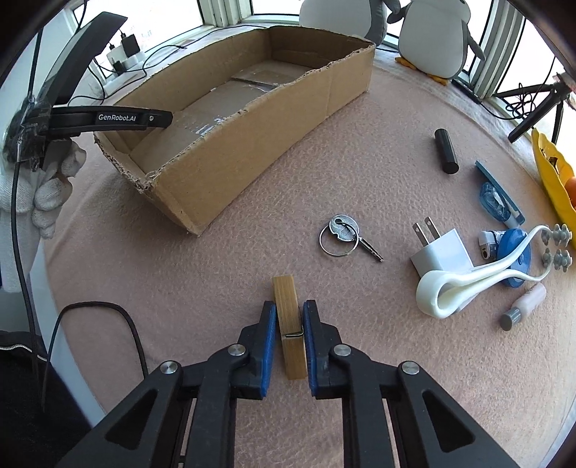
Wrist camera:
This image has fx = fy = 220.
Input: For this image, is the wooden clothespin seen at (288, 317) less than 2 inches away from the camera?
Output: No
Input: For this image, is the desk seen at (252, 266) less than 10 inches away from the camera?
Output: Yes
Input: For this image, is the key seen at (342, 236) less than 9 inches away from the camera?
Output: Yes
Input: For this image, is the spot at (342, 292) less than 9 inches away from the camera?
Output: Yes
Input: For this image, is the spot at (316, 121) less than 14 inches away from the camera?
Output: Yes
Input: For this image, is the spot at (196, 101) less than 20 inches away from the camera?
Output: Yes
